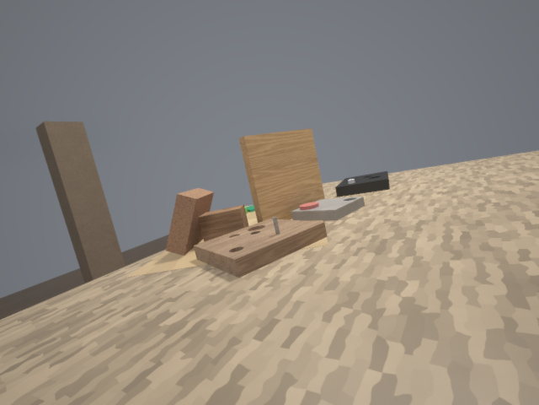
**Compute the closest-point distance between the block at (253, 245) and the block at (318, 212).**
7.3 cm

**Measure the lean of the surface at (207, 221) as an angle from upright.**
0°

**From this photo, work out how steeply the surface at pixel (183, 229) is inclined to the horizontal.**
90°

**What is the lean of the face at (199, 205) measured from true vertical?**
26°

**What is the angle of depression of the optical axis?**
7°

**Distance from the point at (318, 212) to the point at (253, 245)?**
21.5 cm

